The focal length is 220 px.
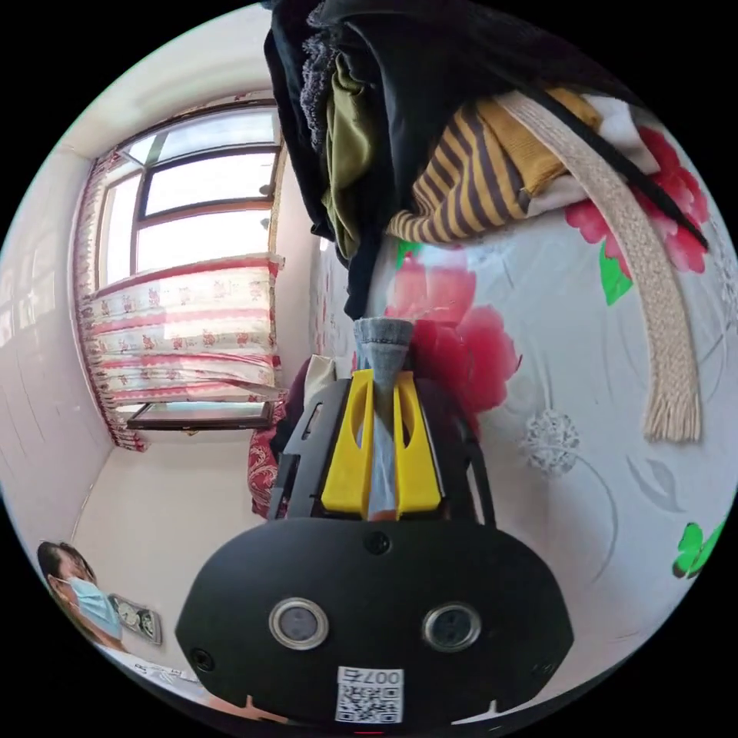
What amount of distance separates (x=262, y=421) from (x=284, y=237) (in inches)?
61.93

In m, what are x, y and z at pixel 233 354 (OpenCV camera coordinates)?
(-1.212, -0.190, 1.748)

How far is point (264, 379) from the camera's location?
192.9 centimetres

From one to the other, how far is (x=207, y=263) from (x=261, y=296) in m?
0.578

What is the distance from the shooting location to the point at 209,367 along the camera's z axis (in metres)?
1.708

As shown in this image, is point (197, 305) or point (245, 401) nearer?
point (197, 305)

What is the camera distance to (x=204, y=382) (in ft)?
5.653

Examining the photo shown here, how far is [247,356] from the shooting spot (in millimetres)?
1794

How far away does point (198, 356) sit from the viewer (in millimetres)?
1639

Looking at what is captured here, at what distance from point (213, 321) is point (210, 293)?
0.822ft

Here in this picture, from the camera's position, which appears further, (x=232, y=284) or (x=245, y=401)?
(x=245, y=401)

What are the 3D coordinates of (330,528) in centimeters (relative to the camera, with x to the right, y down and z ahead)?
(-0.9, 3.9, 4.7)

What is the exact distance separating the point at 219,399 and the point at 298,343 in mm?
956

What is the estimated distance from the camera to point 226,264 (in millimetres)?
1419

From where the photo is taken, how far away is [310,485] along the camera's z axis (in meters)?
0.064

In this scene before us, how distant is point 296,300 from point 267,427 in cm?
113.5

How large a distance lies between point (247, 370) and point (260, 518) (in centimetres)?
130.4

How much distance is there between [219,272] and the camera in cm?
143.2

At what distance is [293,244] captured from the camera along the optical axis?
1507mm

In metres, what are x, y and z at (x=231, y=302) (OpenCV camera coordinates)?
(-1.146, -0.621, 1.572)
